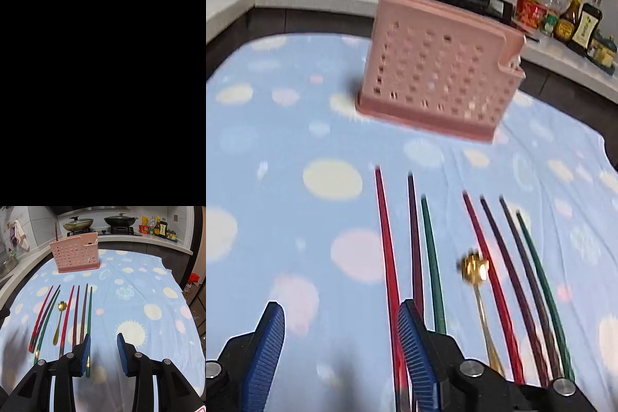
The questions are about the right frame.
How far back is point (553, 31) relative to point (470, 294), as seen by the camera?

84.8 cm

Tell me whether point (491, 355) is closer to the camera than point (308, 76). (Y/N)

Y

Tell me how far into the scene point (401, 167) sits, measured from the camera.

32.2 cm

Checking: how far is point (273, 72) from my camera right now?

38.3 cm

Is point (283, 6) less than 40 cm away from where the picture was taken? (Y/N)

N

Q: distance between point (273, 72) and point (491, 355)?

41.8 cm

